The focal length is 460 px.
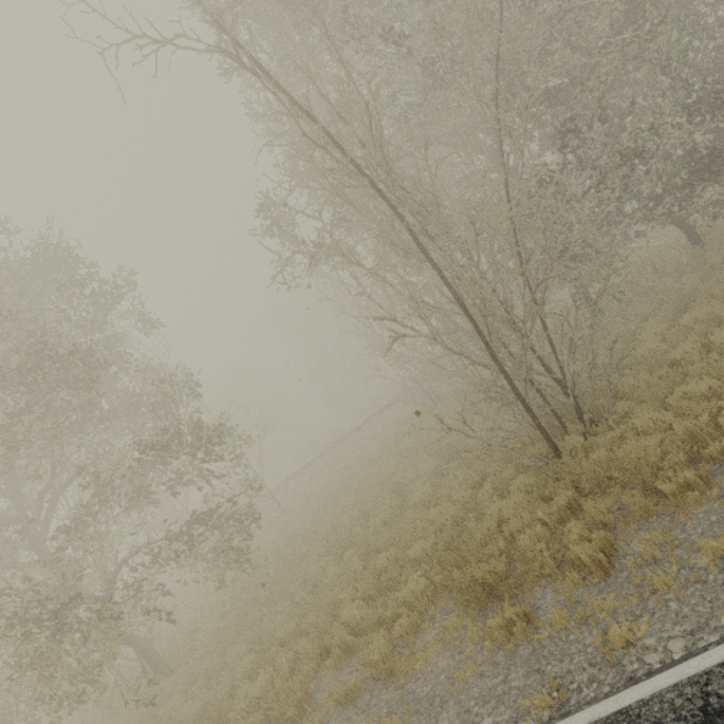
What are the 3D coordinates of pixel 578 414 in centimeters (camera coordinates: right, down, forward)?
(447, 113, 943)

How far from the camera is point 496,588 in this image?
6.56 metres

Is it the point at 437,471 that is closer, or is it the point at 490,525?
the point at 490,525

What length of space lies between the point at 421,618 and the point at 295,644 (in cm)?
395

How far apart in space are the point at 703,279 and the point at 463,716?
13.1 m

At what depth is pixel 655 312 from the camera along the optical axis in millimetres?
13864

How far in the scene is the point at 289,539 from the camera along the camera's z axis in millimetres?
18105

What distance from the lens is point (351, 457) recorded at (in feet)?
86.7

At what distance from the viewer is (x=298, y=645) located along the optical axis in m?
8.88

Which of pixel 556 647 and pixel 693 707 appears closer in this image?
pixel 693 707

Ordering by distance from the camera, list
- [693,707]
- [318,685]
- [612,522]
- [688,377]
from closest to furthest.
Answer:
[693,707] → [612,522] → [318,685] → [688,377]

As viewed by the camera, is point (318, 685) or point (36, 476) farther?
point (36, 476)

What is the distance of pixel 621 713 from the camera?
12.7 ft

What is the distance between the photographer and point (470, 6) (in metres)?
7.48

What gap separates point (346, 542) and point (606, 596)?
8588mm

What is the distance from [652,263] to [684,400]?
11523 millimetres

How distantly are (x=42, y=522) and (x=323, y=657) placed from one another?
9.77 metres

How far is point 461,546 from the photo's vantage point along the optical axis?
23.8 ft

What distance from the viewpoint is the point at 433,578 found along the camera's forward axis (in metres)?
8.10

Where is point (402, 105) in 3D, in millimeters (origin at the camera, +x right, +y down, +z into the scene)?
(1123, -6928, 13164)

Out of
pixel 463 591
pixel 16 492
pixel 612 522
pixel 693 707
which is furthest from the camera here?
pixel 16 492

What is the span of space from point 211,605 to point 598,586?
15500mm
